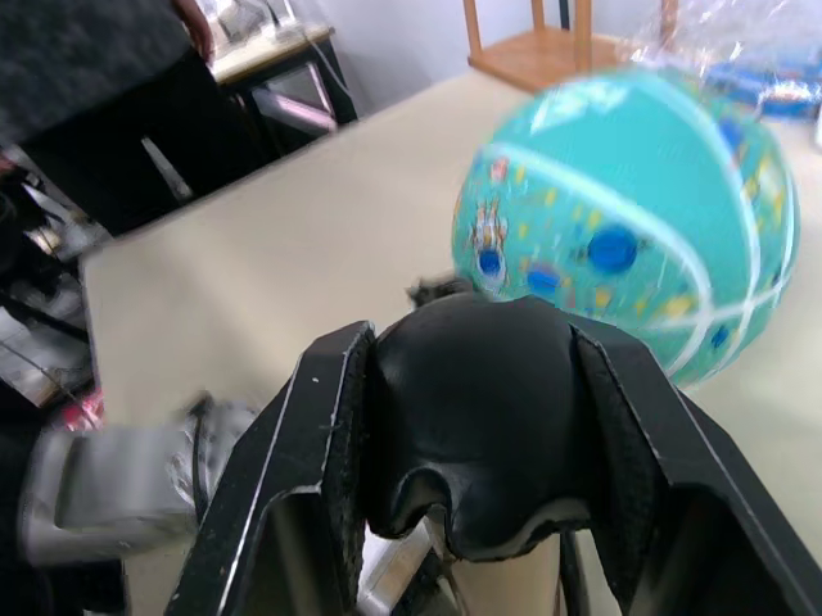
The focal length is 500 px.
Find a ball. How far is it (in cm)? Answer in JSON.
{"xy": [632, 202], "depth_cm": 20.1}
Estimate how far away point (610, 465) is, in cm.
6.6
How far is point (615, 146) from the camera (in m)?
0.21
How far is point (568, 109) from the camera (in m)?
0.23
